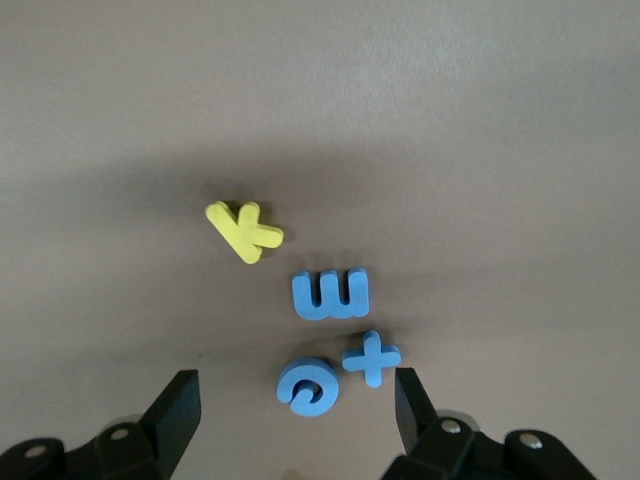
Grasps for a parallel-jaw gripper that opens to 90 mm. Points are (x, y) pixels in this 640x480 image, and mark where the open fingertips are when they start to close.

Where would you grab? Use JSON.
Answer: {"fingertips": [[329, 246], [333, 332]]}

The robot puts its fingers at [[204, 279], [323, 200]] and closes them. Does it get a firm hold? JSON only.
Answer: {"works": true}

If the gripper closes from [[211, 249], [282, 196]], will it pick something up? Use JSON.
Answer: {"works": true}

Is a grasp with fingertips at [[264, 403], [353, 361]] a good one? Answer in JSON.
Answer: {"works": false, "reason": "blocked"}

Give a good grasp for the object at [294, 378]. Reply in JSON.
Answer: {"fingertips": [[305, 425], [311, 337]]}

